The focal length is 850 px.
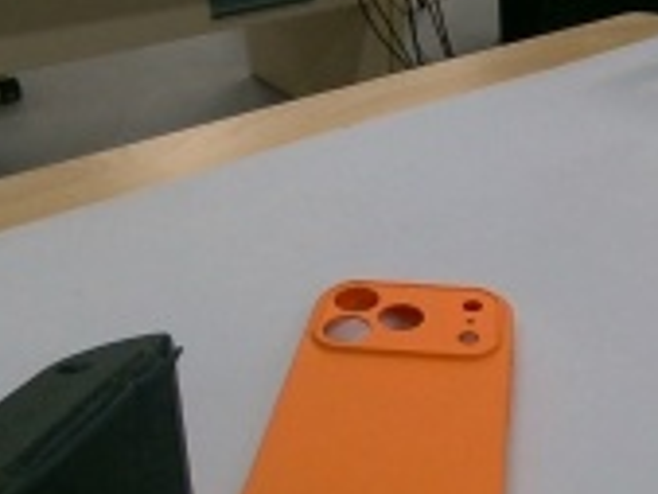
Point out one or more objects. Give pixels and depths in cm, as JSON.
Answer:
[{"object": "phone case", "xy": [379, 468], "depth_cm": 25.0}]

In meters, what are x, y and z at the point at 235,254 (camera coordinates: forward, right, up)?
(0.381, -0.038, -0.004)

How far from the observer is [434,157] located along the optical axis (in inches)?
17.91

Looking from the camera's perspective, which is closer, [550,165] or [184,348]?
[184,348]

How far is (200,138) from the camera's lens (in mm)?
536

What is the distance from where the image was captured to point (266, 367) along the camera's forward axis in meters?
0.314

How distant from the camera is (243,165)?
1.492 feet

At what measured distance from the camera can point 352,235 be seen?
15.30 inches

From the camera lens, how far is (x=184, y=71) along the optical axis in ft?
7.516

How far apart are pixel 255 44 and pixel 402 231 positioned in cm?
187.6

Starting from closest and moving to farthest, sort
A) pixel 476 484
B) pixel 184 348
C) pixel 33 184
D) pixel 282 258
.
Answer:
pixel 476 484, pixel 184 348, pixel 282 258, pixel 33 184

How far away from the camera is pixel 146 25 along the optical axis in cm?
151.0

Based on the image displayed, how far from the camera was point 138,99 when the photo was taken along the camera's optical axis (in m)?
2.147

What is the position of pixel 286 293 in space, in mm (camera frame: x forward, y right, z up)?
(353, -16, -19)

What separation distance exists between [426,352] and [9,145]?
180.5cm

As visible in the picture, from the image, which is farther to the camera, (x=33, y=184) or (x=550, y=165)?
(x=33, y=184)

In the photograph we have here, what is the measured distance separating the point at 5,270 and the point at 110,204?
0.062 metres

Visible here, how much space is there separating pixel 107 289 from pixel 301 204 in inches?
3.93
